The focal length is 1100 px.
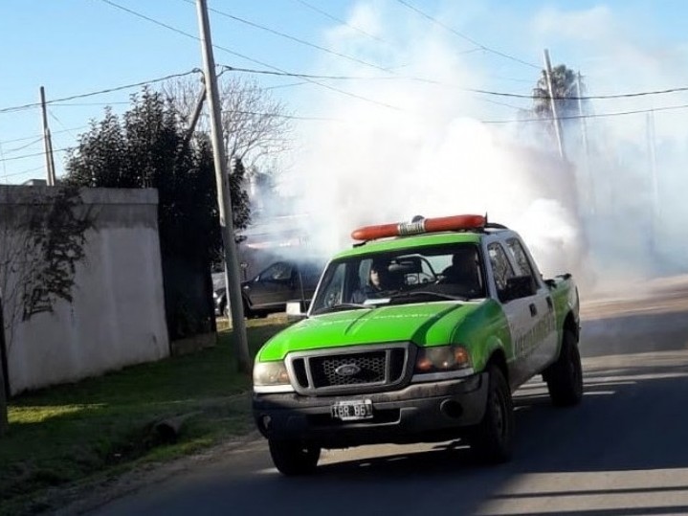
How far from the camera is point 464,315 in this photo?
8.65m

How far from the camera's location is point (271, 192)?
47.1 metres

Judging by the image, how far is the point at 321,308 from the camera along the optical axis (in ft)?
32.3

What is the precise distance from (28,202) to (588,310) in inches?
590

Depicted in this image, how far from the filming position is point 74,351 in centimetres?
1766

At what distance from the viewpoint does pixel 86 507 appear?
866 centimetres

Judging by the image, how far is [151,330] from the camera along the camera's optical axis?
20.2 m

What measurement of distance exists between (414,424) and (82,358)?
35.8 feet

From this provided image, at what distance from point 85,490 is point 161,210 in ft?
42.9

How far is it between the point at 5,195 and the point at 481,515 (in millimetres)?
11286

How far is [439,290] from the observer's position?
377 inches

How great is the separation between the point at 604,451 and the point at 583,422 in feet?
4.94

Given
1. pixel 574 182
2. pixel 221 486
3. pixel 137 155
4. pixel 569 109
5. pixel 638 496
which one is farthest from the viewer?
pixel 569 109

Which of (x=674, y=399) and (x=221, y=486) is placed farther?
(x=674, y=399)

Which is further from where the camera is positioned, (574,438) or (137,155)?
(137,155)

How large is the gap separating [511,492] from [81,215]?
39.4 ft

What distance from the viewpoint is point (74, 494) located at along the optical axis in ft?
30.4

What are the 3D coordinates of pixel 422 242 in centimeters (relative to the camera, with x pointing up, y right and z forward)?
(14, 71, 998)

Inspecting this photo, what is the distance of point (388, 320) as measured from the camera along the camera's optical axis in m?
8.60

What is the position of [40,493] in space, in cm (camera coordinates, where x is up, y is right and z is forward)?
(-207, -266, 956)

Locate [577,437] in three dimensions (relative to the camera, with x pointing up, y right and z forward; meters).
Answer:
(-1.58, 2.04, 9.66)

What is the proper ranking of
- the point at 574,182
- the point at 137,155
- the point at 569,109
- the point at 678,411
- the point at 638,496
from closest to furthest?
the point at 638,496 < the point at 678,411 < the point at 137,155 < the point at 574,182 < the point at 569,109

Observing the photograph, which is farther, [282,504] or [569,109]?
[569,109]
